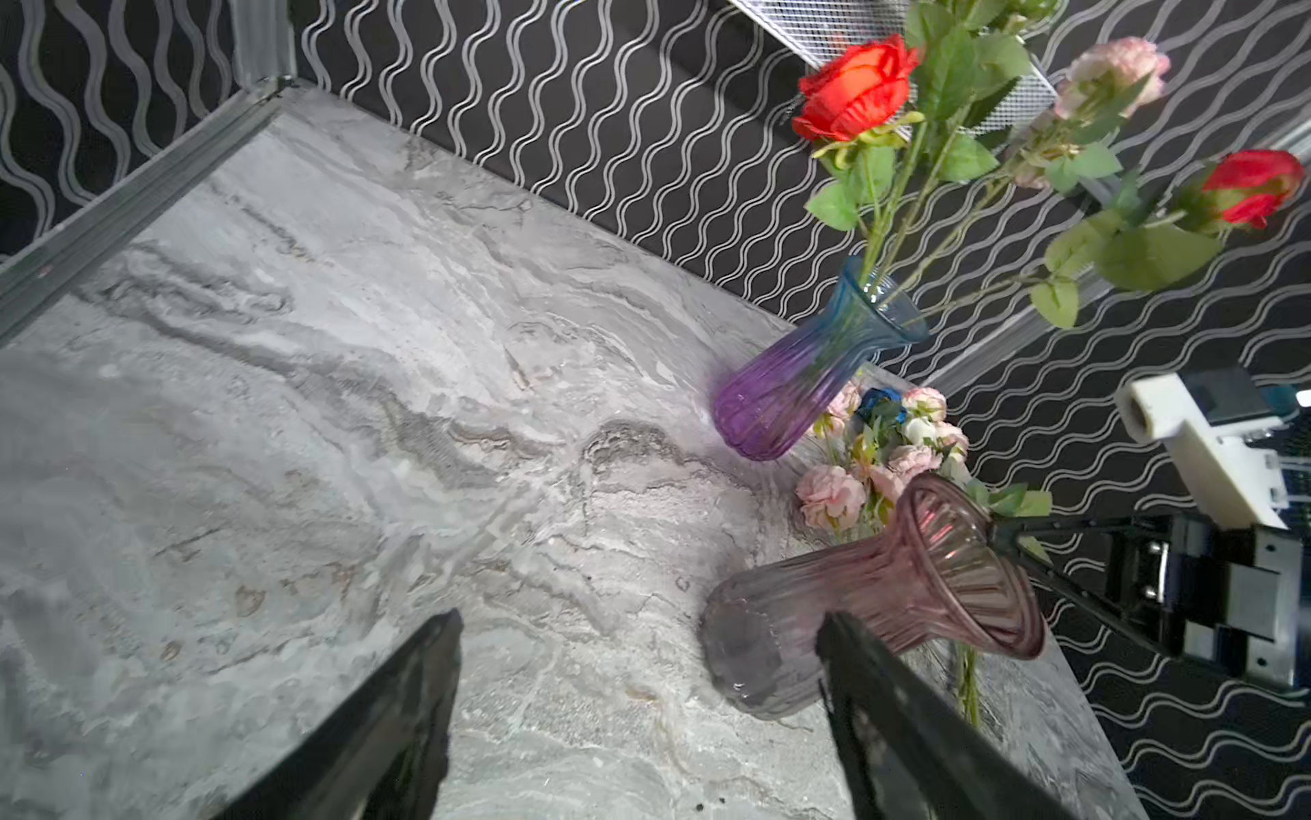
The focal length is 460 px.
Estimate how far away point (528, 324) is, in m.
0.496
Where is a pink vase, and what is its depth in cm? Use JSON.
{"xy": [922, 579], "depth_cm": 24.1}
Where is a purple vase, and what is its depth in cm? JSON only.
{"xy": [780, 391], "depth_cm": 49.0}
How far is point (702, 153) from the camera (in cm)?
65.2
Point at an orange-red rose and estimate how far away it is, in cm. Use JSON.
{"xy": [857, 89], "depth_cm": 31.0}
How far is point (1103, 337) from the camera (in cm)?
75.2
